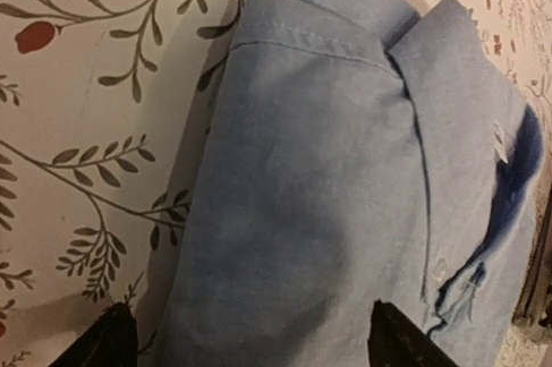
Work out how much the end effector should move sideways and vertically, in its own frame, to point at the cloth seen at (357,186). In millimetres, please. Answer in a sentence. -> To line the gripper up with the cloth seen at (357,186) in its own frame, it should move 30 millimetres to the right and 26 millimetres up.
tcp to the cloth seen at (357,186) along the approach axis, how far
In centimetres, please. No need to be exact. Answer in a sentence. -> The axial distance from the jaws to the cloth seen at (357,186) is 3 centimetres.
